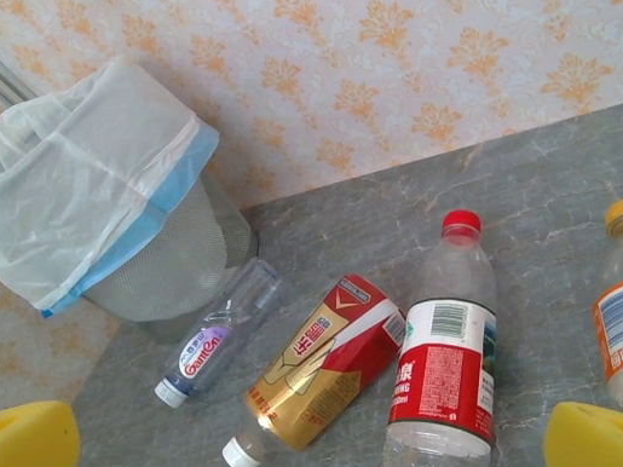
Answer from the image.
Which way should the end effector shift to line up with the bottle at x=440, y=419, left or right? Right
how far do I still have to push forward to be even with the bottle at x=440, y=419 14 centimeters
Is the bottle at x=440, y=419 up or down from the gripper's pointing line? Down
